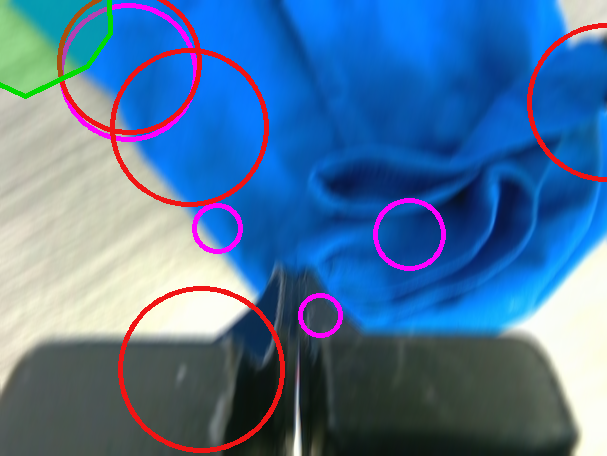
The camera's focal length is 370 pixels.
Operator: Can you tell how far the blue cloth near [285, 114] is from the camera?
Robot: 172 millimeters
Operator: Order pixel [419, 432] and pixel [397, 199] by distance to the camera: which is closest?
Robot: pixel [419, 432]
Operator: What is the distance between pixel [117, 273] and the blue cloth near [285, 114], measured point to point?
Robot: 112 millimeters
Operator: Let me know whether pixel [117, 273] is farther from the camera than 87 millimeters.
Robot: yes
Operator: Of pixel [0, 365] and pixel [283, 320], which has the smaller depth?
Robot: pixel [283, 320]
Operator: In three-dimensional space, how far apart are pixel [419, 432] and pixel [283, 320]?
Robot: 63 millimeters
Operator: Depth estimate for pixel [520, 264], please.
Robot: 161 millimeters
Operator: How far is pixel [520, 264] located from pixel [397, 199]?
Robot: 61 millimeters
